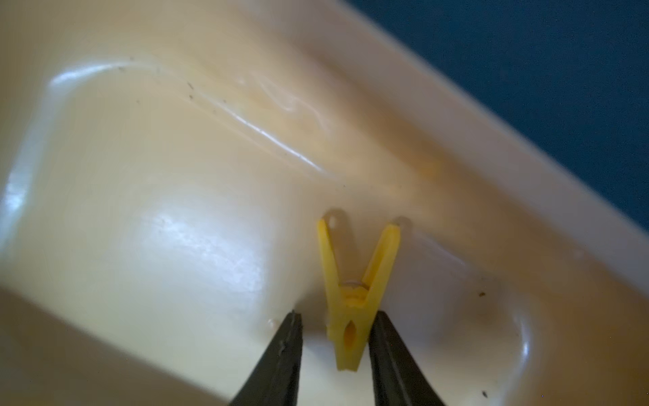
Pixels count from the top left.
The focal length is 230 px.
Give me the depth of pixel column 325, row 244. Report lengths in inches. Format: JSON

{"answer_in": 3.3}

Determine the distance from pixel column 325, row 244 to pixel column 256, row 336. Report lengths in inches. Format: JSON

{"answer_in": 2.0}

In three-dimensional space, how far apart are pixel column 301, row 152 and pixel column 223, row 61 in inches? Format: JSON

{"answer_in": 1.6}

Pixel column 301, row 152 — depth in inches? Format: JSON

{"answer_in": 3.5}

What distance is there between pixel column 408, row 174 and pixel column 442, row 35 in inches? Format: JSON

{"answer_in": 2.0}

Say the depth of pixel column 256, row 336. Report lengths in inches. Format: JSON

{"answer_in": 3.9}

